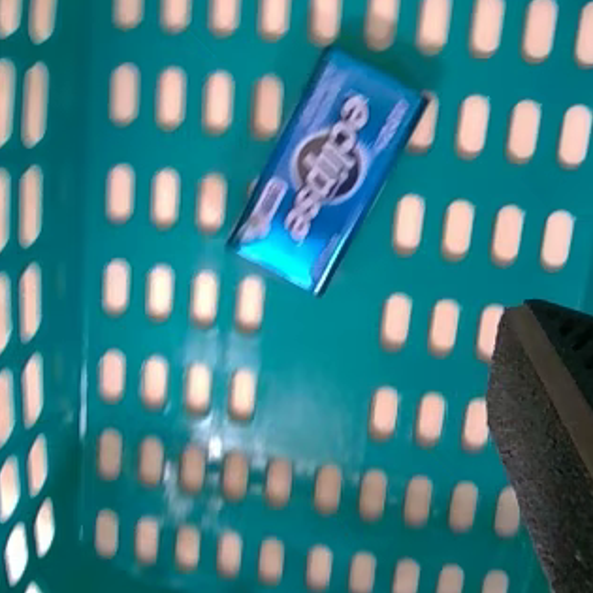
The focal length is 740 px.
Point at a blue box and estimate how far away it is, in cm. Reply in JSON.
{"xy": [349, 127], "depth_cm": 24.4}
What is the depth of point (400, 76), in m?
0.26
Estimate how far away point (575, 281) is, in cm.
27.1
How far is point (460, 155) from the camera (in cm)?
26.5
